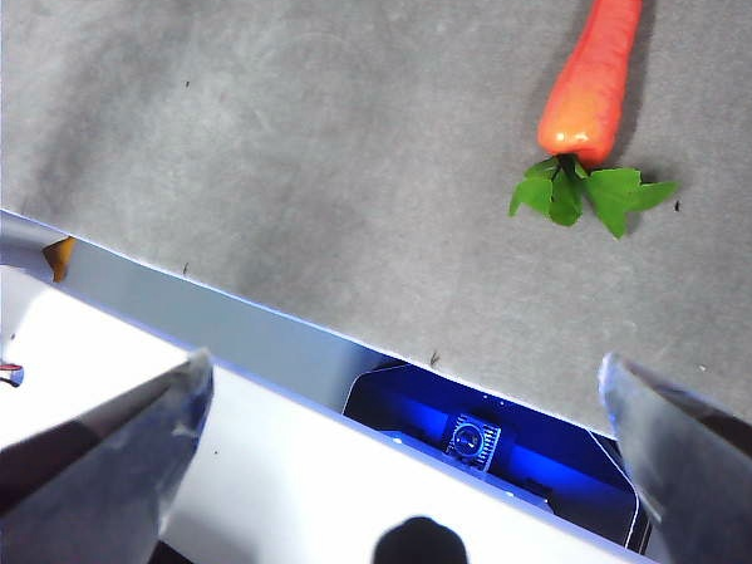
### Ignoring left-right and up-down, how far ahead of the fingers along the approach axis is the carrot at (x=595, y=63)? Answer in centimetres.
21.1

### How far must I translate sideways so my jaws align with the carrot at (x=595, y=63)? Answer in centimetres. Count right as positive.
10.0

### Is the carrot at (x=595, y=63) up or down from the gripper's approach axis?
up

